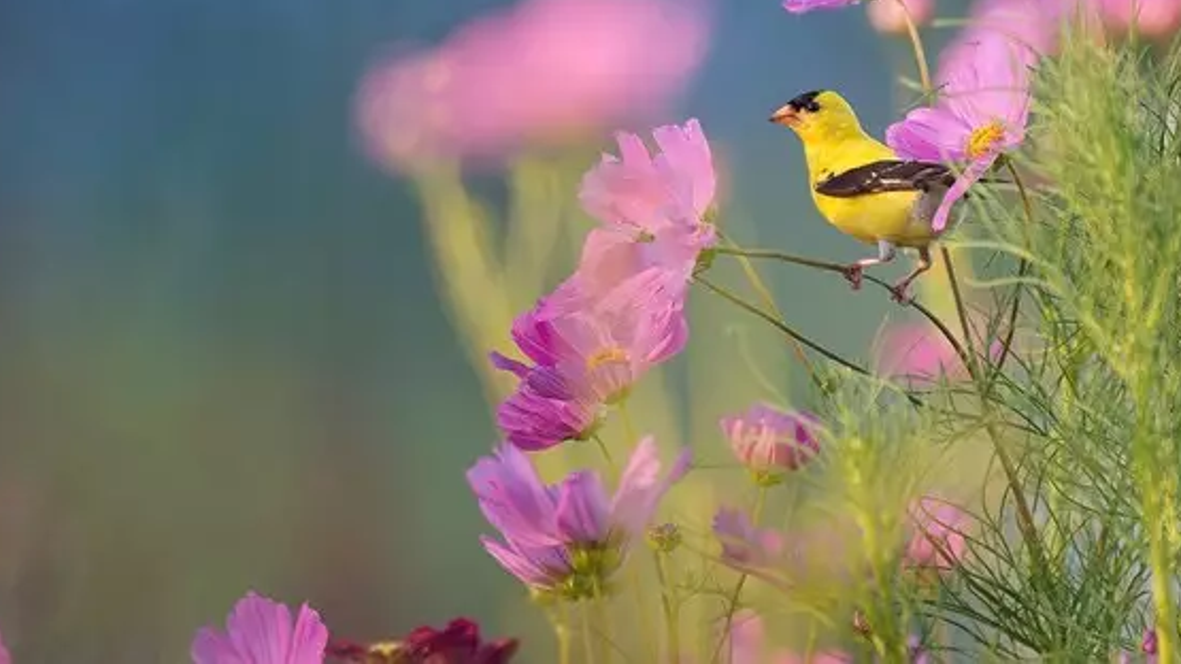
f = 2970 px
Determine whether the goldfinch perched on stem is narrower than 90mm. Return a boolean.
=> True
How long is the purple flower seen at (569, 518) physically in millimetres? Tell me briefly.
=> About 83mm.
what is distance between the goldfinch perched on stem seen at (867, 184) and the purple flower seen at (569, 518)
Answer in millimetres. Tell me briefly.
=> Around 173mm.
